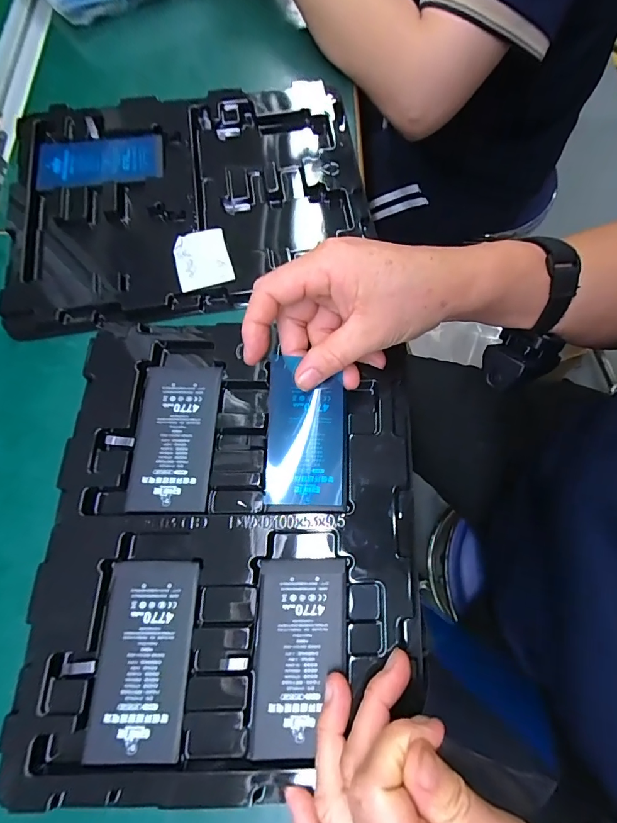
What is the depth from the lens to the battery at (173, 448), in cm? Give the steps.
Opposite edges: (183, 367), (165, 512)
Real span across the line of sight ≈ 9.6 cm
Span in pixels = √((183 - 165)² + (512 - 367)²) = 146 px
Focal length ≈ 410 px
Distance from the camera = focal length · real span / span in pixels = 410 · 9.6 / 146 = 27.0 cm
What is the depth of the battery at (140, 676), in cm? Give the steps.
Opposite edges: (152, 561), (130, 765)
Real span across the line of sight ≈ 11.5 cm
Span in pixels = √((152 - 130)² + (765 - 561)²) = 205 px
Distance from the camera = focal length · real span / span in pixels = 410 · 11.5 / 205 = 23.0 cm
